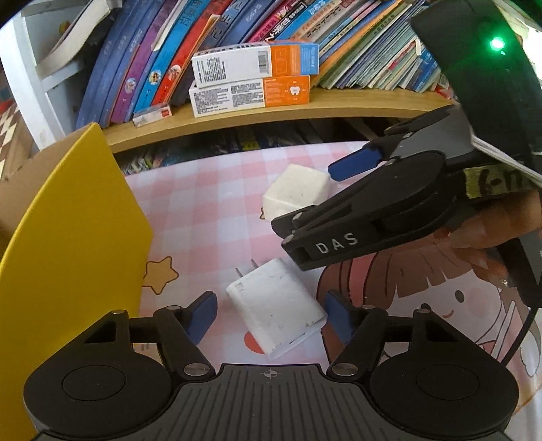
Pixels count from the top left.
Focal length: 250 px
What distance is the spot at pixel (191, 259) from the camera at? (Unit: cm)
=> 19.9 centimetres
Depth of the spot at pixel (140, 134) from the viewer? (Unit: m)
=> 0.277 metres
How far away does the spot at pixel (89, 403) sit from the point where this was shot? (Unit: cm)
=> 3.8 centimetres
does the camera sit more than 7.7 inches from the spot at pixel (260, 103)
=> yes
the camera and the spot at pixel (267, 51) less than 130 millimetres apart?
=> no
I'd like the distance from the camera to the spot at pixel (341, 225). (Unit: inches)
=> 4.0 inches
